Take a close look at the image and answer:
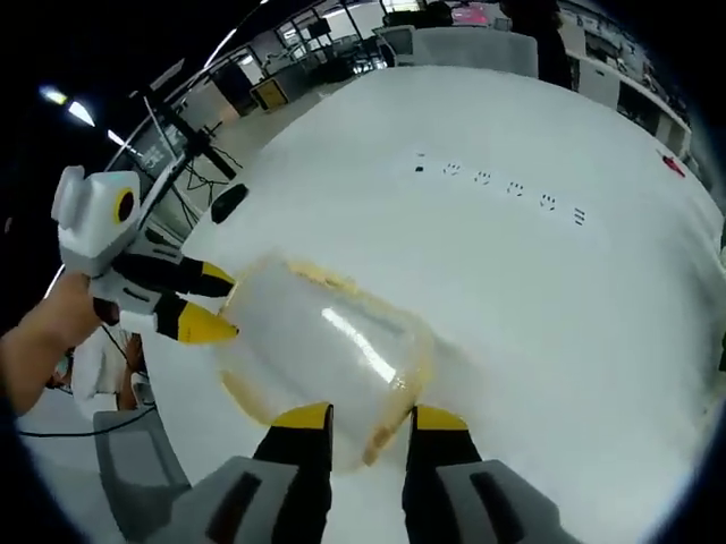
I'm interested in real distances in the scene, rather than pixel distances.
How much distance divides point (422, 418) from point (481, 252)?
0.569 feet

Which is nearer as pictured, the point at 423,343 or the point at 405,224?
the point at 423,343

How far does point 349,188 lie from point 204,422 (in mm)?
393

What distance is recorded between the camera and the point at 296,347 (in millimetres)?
235

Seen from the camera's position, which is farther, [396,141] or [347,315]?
[396,141]

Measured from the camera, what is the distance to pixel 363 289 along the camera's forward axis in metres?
0.24

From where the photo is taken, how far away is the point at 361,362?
202mm

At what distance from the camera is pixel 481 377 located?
165 millimetres

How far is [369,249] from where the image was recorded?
0.839ft

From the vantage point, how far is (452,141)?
0.29 meters

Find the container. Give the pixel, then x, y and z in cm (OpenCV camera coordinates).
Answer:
(323,340), at (-3.9, 5.0, 22.5)

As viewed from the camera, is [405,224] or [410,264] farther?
[405,224]

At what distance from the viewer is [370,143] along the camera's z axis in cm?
35.3

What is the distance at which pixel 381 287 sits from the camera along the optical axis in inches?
9.11

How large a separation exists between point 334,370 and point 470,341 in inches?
4.79

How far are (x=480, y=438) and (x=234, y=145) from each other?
4065mm

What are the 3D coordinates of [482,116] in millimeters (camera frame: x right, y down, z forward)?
(209, -306, 300)

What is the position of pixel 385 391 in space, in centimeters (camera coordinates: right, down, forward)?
(1.7, 8.5, 18.4)
